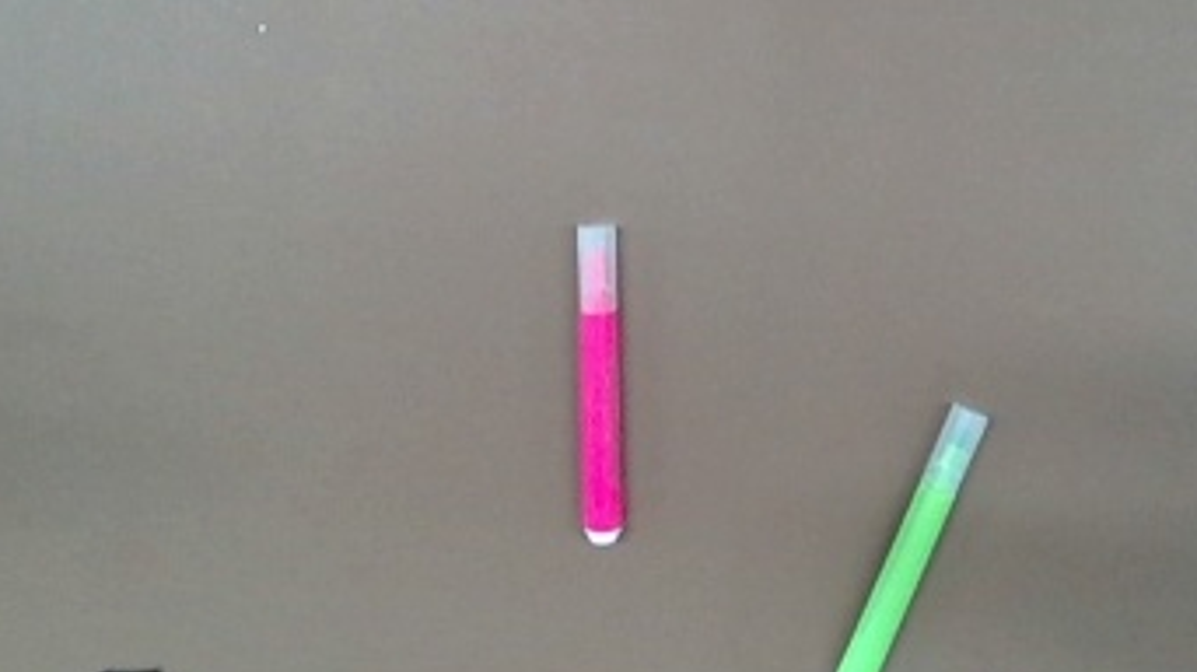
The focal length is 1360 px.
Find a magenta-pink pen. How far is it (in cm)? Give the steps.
Location: (596, 236)
Opposite edges: (596, 225), (604, 543)
Apparent size = sqrt((604 - 596)^2 + (543 - 225)^2) = 318 px
Real size ≈ 13.2 cm
Distance from the camera = focal length * real size / apparent size = 1360 * 13.2 / 318 = 56.5 cm
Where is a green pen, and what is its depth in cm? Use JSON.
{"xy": [960, 435], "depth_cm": 54.9}
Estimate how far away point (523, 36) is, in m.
0.554
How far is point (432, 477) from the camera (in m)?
0.574
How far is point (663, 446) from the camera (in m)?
0.566
